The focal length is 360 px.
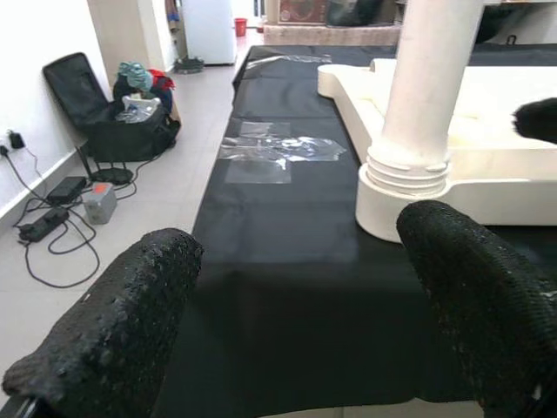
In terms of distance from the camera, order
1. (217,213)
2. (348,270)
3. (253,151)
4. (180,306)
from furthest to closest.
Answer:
(253,151)
(217,213)
(348,270)
(180,306)

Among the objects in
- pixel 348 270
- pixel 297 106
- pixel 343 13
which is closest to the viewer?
pixel 348 270

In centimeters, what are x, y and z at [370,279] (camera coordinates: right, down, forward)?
(5.8, 4.5, 22.1)

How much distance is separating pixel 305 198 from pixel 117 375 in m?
0.254

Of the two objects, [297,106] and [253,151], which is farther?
[297,106]

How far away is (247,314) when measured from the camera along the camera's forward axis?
9.54 inches

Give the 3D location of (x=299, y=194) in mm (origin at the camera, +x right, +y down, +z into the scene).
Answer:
(19, -12, 312)

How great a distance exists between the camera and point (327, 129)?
44.5 centimetres

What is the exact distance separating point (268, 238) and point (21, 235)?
1.424m

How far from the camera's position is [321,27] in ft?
4.078

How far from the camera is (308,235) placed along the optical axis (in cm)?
26.1

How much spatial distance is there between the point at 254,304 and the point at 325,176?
0.153 metres

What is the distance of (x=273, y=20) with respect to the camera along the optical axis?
1276 mm

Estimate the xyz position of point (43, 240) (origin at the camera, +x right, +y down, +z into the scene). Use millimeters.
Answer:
(-886, 122, 1333)

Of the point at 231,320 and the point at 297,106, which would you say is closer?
the point at 231,320

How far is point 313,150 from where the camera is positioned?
394mm

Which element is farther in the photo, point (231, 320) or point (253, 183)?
point (253, 183)

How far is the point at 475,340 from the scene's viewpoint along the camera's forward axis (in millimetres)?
70

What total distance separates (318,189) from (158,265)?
0.252 m

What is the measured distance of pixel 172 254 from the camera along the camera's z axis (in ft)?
0.277

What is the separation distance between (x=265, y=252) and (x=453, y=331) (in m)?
0.176

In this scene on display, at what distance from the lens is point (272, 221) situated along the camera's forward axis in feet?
0.910

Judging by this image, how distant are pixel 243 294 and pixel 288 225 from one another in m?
0.066
